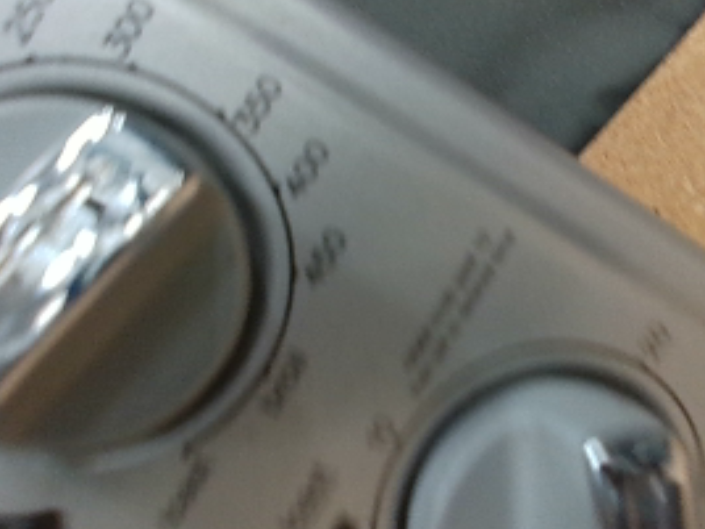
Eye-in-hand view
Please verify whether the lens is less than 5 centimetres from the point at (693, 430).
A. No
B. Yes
A
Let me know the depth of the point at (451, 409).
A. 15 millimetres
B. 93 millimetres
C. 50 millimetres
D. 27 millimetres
B
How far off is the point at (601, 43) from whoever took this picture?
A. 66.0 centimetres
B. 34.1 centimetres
B
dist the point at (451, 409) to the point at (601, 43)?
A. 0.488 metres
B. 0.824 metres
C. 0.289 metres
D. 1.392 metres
C
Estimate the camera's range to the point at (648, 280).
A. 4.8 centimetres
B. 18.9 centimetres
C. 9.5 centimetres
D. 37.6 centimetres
C
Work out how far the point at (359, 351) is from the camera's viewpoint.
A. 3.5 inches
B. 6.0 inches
A
